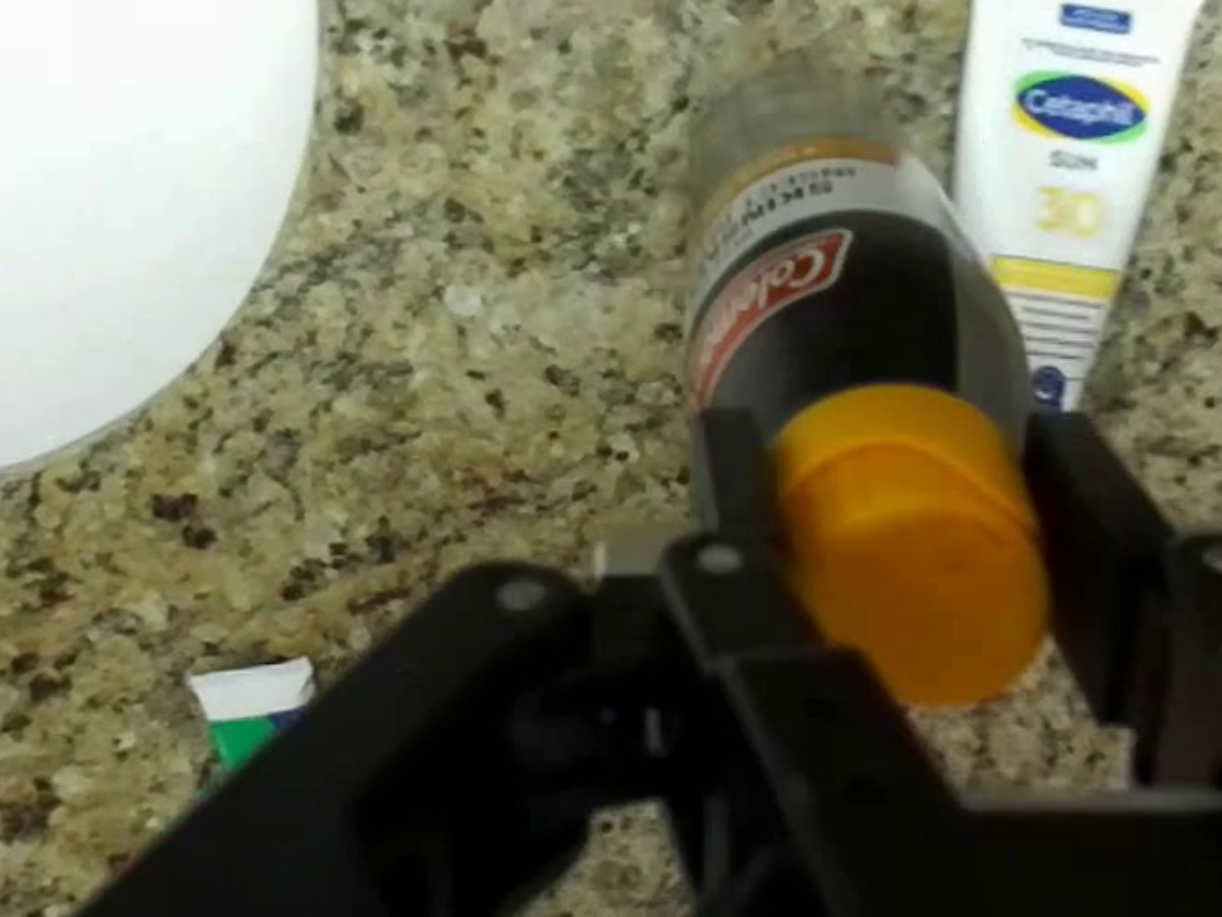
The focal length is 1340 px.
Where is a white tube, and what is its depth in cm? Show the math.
Pixel: (1078, 24)
Opposite edges: (955, 165), (1148, 196)
Apparent span = √((1148 − 955)² + (196 − 165)²) = 195 px
Actual span ≈ 5.2 cm
Depth = focal length × actual span ÷ apparent span = 1340 × 5.2 ÷ 195 = 35.7 cm
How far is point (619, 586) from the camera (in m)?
0.130
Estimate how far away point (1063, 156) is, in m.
0.347
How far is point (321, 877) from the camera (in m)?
0.086
